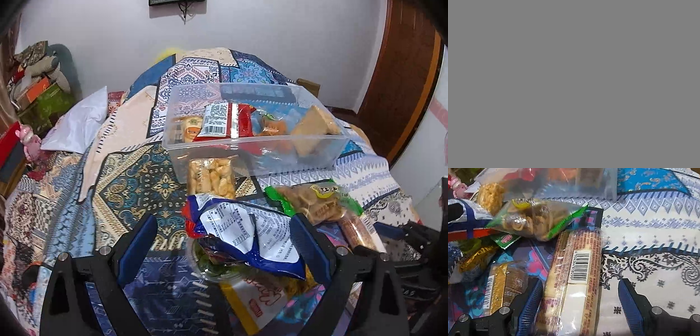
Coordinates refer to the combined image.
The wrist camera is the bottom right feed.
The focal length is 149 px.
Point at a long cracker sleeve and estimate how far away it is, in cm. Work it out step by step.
Position in the image: (574, 278)
Edge pixels: (546, 285), (598, 290)
Span in pixels = sqrt((598 - 546)**2 + (290 - 285)**2) = 52 px
Actual span ~ 4.2 cm
Depth = focal length * actual span / span in pixels = 149 * 4.2 / 52 = 12.0 cm
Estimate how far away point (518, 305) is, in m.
0.079
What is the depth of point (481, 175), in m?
0.222
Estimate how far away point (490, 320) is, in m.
0.063
